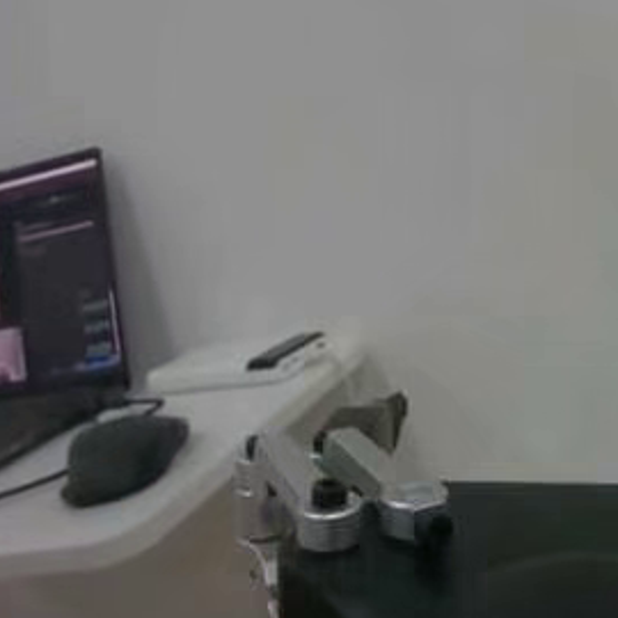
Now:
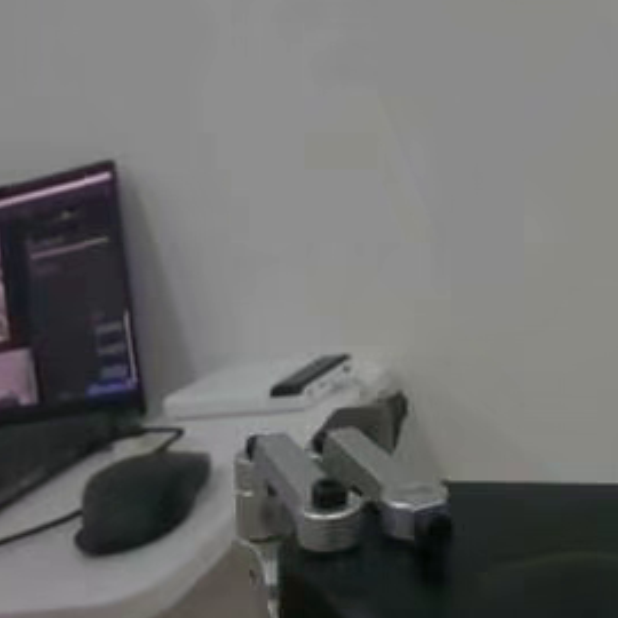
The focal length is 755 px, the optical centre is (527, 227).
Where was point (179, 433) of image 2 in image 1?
[160, 404]
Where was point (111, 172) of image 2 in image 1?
[97, 159]
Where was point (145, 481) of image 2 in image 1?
[126, 441]
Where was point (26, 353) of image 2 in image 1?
[15, 332]
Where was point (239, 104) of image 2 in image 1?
[219, 94]
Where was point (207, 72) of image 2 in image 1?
[189, 63]
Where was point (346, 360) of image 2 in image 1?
[321, 337]
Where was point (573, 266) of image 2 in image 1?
[534, 248]
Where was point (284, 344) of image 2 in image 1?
[263, 323]
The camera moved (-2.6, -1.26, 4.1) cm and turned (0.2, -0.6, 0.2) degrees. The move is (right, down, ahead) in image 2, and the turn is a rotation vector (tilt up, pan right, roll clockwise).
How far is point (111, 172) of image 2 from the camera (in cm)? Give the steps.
Match in image 1: (97, 159)
Lens distortion: small
Corrected for the turn = (97, 159) rotated by (-0.2, 0.6, -0.2) degrees = (107, 164)
Disparity in y = 164 - 172 = -8 px, too small to triangulate
Estimated depth ~ 73.7 cm
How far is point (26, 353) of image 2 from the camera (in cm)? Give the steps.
Match in image 1: (15, 332)
Lens distortion: too large to triangulate
Estimated depth ~ 75.3 cm
